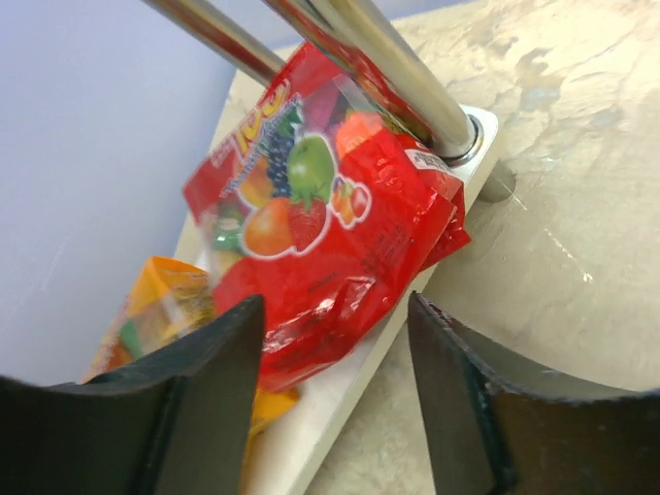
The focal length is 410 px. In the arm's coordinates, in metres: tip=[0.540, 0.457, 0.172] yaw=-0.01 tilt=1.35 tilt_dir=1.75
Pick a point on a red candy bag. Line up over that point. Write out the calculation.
Red candy bag: pixel (322, 208)
Where the gripper would land: (385, 320)
Gap right in the picture ≈ -0.020 m
Gap up in the picture ≈ 0.052 m
Picture right, in the arm's axes = (cos(yaw), sin(yaw)) = (cos(-0.01), sin(-0.01)) = (1.000, -0.010)
Picture up, in the arm's axes = (-sin(yaw), cos(yaw)) = (0.010, 1.000)
Move = gap right × picture right + gap up × picture up = -0.020 × (1.000, -0.010) + 0.052 × (0.010, 1.000) = (-0.019, 0.052) m
Goal = tip + move = (0.540, 0.457) + (-0.019, 0.052) = (0.521, 0.509) m
Distance to move = √((-0.019)² + 0.052²) = 0.055 m
Lined up to begin with (within 0.02 m)? 0.055 ≥ 0.02, so no
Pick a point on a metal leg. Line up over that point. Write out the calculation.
Metal leg: pixel (498, 188)
Where the gripper would land: (385, 320)
Gap right in the picture ≈ 0.032 m
Gap up in the picture ≈ 0.095 m
Picture right, in the arm's axes = (cos(yaw), sin(yaw)) = (cos(-0.01), sin(-0.01)) = (1.000, -0.010)
Picture up, in the arm's axes = (-sin(yaw), cos(yaw)) = (0.010, 1.000)
Move = gap right × picture right + gap up × picture up = 0.032 × (1.000, -0.010) + 0.095 × (0.010, 1.000) = (0.033, 0.095) m
Goal = tip + move = (0.540, 0.457) + (0.033, 0.095) = (0.573, 0.552) m
Distance to move = √(0.033² + 0.095²) = 0.101 m
Lined up to begin with (within 0.02 m)? 0.101 ≥ 0.02, so no
